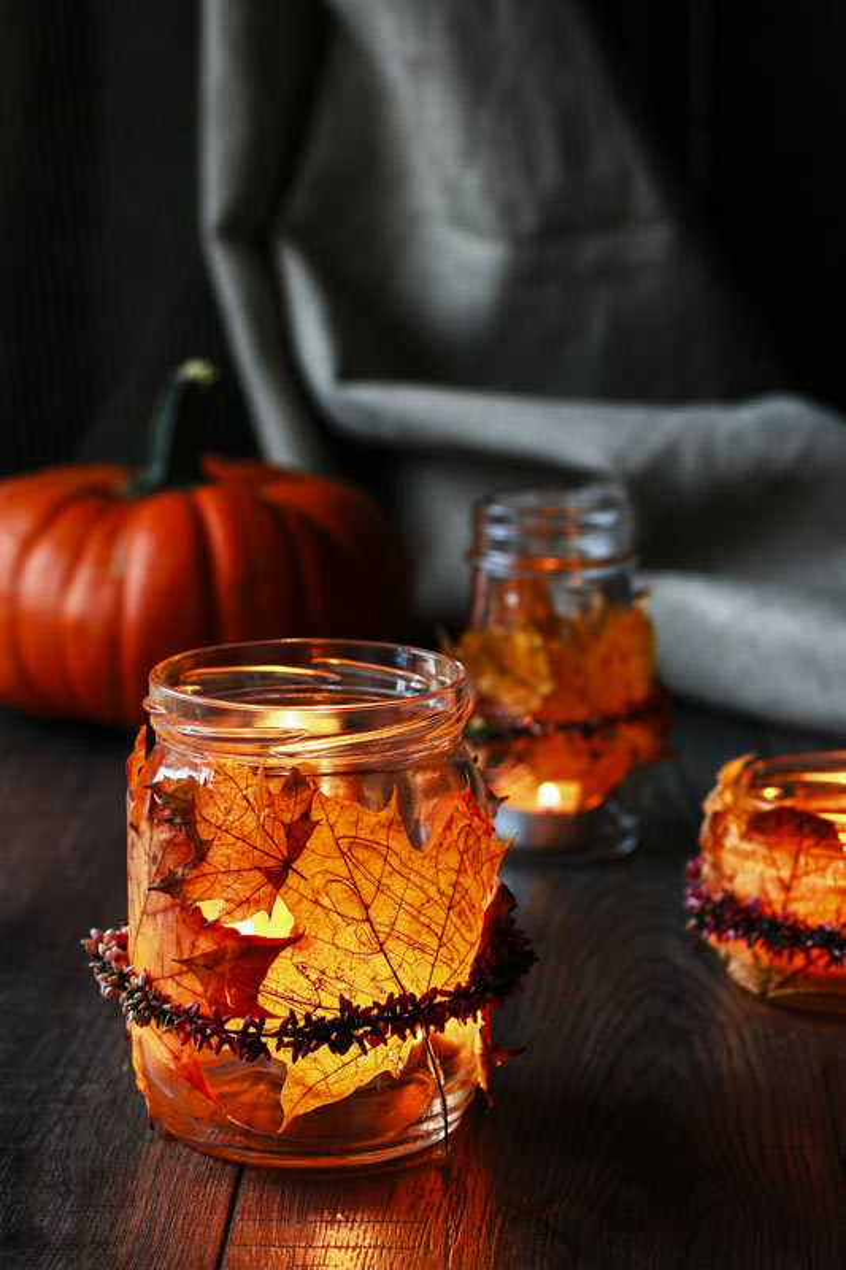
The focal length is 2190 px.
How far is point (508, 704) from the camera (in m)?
0.748
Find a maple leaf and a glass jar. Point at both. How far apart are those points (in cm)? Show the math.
Maple leaf: pixel (376, 927), depth ≈ 52.0 cm
Glass jar: pixel (310, 902), depth ≈ 51.7 cm
Difference in the image plane ≈ 1.7 cm
Depth difference = 52.0 - 51.7 = 0.3 cm
Distance = √(difference in the image plane² + depth difference²) = √(1.7² + 0.3²) = 1.7 cm
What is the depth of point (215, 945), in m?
0.517
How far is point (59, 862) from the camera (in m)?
0.760
